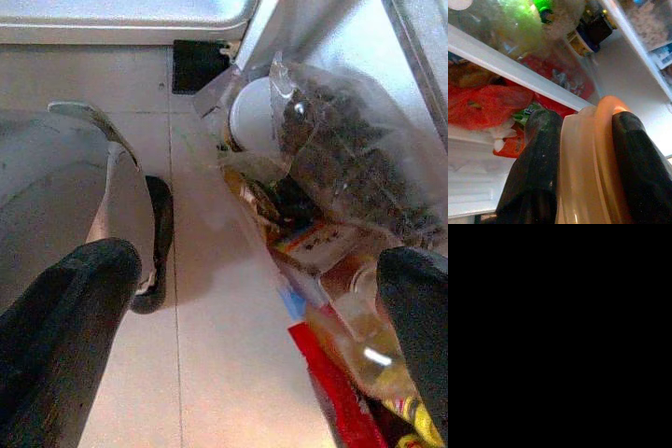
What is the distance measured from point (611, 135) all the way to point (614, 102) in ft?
0.094

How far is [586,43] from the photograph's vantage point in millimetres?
518

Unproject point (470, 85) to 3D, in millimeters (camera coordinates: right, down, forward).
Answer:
(-173, -51, 382)

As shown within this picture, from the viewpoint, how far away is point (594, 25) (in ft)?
1.687

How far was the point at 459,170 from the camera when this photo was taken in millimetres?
610

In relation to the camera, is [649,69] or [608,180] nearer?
[608,180]

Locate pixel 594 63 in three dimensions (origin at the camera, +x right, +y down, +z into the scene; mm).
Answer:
(105, -146, 573)

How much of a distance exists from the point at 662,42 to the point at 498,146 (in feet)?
1.236

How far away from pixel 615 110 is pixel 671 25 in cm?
19.7

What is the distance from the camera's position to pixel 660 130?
1.398 ft

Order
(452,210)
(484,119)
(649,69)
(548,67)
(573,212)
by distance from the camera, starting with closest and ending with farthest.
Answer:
(573,212)
(649,69)
(484,119)
(548,67)
(452,210)

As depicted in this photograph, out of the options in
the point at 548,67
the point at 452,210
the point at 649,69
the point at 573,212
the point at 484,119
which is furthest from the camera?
the point at 452,210

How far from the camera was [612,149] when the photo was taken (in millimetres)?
76

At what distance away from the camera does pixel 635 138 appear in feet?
0.223

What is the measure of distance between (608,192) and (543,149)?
0.027 meters

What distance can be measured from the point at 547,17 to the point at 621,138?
0.402 metres

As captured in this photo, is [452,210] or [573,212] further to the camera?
[452,210]

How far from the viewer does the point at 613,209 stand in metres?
0.062

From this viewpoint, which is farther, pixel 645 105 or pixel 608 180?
pixel 645 105

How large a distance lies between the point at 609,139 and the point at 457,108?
0.370 metres

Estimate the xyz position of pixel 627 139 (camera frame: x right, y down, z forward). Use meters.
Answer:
(0.025, 0.010, 0.070)

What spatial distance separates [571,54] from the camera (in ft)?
1.738

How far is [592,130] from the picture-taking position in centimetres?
8.2
